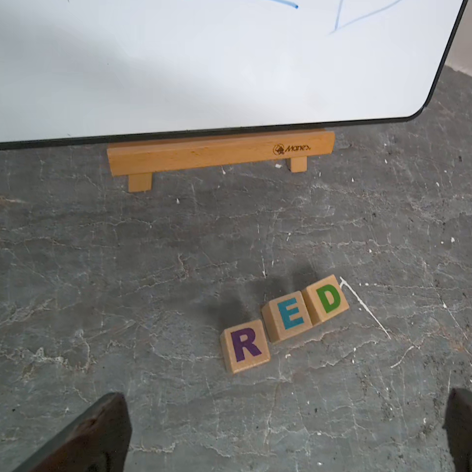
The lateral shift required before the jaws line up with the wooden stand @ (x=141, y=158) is 10.8 cm to the left.
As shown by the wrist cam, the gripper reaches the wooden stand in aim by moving up.
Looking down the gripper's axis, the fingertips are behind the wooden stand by 17.9 cm.
